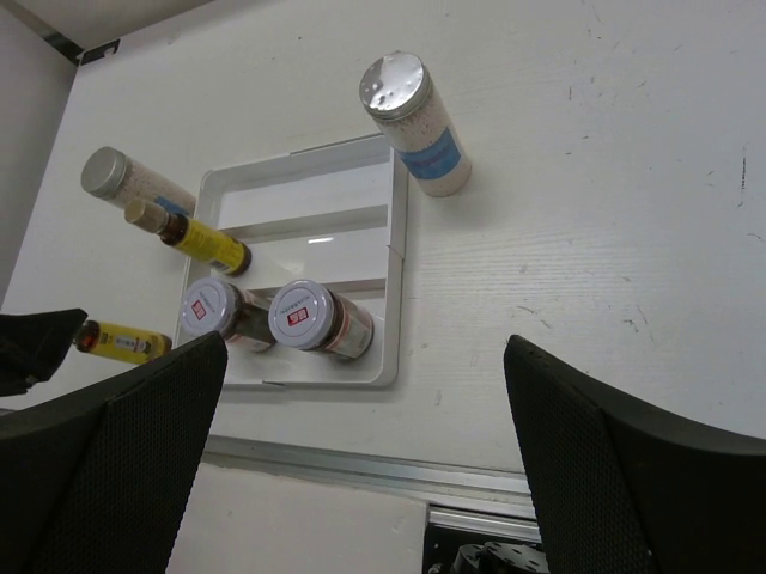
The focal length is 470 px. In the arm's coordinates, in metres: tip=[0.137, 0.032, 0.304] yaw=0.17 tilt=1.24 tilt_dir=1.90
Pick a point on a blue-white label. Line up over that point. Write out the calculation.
Blue-white label: pixel (437, 160)
Going straight down, the gripper lands at: (517, 413)
Offset right in the image ≈ -0.045 m
Offset up in the image ≈ 0.226 m
Image right, in the arm's axes = (cos(yaw), sin(yaw)) = (cos(0.17), sin(0.17)) = (0.986, 0.169)
Image up, in the arm's axes = (-sin(yaw), cos(yaw)) = (-0.169, 0.986)
Move = offset right * image right + offset up * image up = -0.045 * (0.986, 0.169) + 0.226 * (-0.169, 0.986) = (-0.083, 0.215) m
Target = tip + move = (0.137, 0.032) + (-0.083, 0.215) = (0.054, 0.247) m
Length of the move = sqrt((-0.083)^2 + 0.215^2) = 0.230 m
Lined up already (within 0.02 m)? 0.230 >= 0.02, so no
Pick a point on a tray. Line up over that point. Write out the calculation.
Tray: pixel (317, 212)
Going straight down, the gripper lands at: (517, 413)
Offset right in the image ≈ -0.211 m
Offset up in the image ≈ 0.235 m
Image right, in the arm's axes = (cos(yaw), sin(yaw)) = (cos(0.17), sin(0.17)) = (0.986, 0.169)
Image up, in the arm's axes = (-sin(yaw), cos(yaw)) = (-0.169, 0.986)
Move = offset right * image right + offset up * image up = -0.211 * (0.986, 0.169) + 0.235 * (-0.169, 0.986) = (-0.248, 0.196) m
Target = tip + move = (0.137, 0.032) + (-0.248, 0.196) = (-0.111, 0.228) m
Length of the move = sqrt((-0.248)^2 + 0.196^2) = 0.316 m
Lined up already (within 0.02 m)? 0.316 >= 0.02, so no
